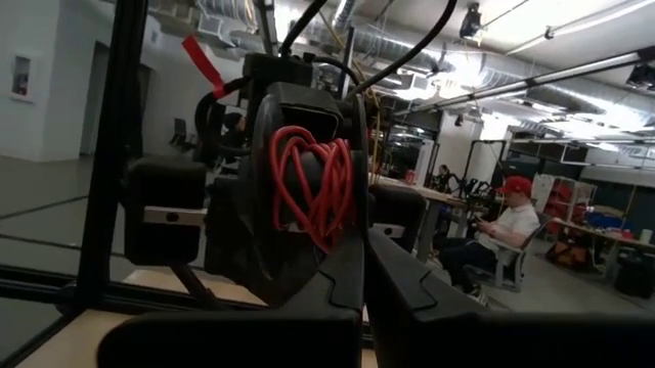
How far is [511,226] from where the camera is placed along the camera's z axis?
267.9 centimetres

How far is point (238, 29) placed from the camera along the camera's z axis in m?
4.608

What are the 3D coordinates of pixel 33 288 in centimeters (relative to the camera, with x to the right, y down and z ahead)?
(-50.7, 17.7, 56.0)

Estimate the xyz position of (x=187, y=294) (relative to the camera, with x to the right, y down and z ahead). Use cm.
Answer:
(-27.4, 21.1, 63.5)

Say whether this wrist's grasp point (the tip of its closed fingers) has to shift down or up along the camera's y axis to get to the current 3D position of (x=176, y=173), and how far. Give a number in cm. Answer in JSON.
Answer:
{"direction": "up", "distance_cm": 2.5}

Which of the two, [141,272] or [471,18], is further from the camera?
[471,18]

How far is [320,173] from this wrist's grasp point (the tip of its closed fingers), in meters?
0.027

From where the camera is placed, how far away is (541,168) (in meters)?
5.012

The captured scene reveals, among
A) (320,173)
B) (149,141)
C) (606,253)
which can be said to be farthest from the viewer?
(149,141)

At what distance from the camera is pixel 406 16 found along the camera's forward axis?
4106mm

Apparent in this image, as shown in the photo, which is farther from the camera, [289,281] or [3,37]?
[3,37]

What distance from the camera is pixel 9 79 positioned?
4.000 meters

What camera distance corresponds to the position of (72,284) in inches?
22.52

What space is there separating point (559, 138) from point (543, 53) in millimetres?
1626

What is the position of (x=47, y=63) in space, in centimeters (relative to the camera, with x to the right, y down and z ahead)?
(-351.3, -151.2, 407.4)

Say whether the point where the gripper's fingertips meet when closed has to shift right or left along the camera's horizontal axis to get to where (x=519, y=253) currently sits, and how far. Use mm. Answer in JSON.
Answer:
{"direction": "right", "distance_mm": 1523}

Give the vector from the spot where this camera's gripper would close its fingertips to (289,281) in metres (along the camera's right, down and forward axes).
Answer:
(-0.029, 0.025, 0.040)

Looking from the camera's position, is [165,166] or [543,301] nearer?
[165,166]

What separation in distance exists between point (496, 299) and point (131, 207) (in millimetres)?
3540

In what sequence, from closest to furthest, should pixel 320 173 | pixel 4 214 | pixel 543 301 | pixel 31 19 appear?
pixel 320 173
pixel 4 214
pixel 543 301
pixel 31 19

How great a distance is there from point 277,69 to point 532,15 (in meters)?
4.279

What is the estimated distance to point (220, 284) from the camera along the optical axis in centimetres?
73.8

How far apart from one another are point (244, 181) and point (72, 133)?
18.750ft

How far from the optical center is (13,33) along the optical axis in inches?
154.98

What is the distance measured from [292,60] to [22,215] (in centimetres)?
348.7

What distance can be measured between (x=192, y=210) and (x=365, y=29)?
4.567 meters

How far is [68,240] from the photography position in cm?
247.2
